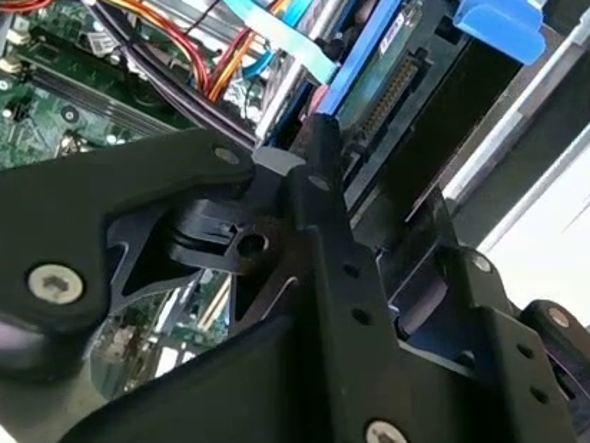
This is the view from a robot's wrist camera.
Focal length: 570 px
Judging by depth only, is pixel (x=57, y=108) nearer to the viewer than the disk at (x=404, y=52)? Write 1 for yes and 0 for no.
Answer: 0
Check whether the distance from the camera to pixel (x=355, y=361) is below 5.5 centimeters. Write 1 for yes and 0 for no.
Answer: 0
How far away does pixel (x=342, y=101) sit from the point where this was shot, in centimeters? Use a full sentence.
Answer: The camera sees pixel (x=342, y=101) at a depth of 15.3 centimeters.
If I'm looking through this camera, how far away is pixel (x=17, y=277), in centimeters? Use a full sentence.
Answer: Measured from the camera, pixel (x=17, y=277) is 6.9 centimeters away.
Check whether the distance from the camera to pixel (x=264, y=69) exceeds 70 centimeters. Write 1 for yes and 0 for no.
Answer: 0
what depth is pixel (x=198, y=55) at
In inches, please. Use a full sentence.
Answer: The estimated depth of pixel (x=198, y=55) from the camera is 11.5 inches.
